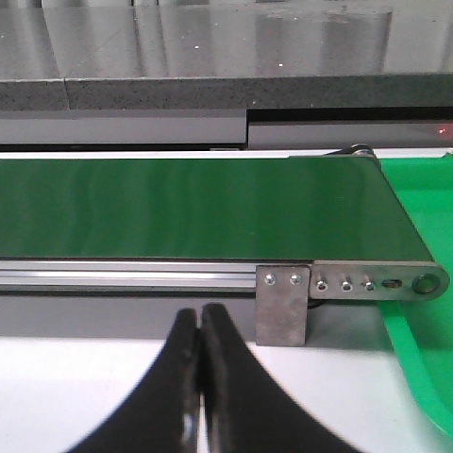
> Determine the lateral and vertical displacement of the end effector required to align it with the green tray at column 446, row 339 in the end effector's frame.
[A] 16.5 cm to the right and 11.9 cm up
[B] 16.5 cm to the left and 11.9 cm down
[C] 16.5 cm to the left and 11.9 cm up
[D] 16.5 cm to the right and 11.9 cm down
[D] 16.5 cm to the right and 11.9 cm down
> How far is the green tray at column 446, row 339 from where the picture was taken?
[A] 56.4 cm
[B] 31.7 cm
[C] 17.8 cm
[B] 31.7 cm
